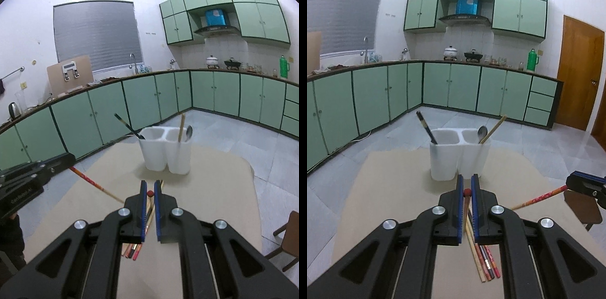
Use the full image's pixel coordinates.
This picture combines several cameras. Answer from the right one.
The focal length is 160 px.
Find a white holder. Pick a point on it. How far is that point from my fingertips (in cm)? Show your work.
Where the fingertips would meet: at (466, 179), depth ≈ 13.1 cm
White holder: at (459, 158), depth ≈ 38.6 cm
Ahead = object depth - fingertip depth = 38.6 - 13.1 = 25.5 cm
Right of the fingertips ≈ -1.7 cm
Down from the fingertips ≈ 1.5 cm
Distance = √(ahead² + right² + down²) = √(25.5² + (-1.7)² + 1.5²) = 25.6 cm
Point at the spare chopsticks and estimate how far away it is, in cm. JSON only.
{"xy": [487, 265], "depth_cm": 21.6}
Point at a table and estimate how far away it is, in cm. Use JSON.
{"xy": [388, 195], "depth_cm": 33.9}
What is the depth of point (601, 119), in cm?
212.7
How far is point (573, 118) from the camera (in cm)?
245.7
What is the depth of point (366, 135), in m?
1.534
